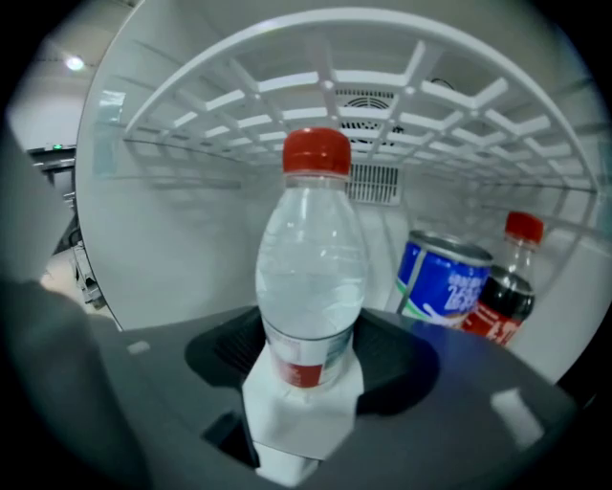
Estimate the camera's range to pixel (410,141). Give it in cm. Just the number.
Answer: 8.2
Pixel (410,141) to pixel (237,118), how far (cm)? Just the number.
Answer: 20.8
How far is pixel (401,182) from where the picture was taken (cm)? Just the number.
Answer: 16.3
Depth reading at pixel (237,118) (cm)? Just the number.
Answer: 15.1
